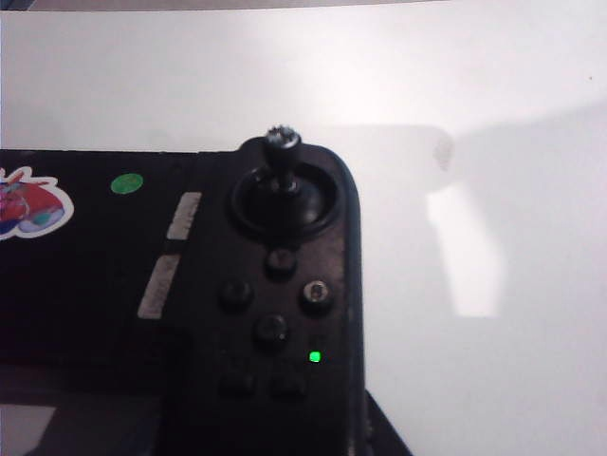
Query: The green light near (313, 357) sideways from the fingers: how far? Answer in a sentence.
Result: Lining my fingers up with the green light near (313, 357) takes a sideways move of 1 centimetre to the right.
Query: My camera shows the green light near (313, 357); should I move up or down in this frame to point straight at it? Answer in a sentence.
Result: To point straight at the green light near (313, 357), the robot's hand shifts in its camera picture up.
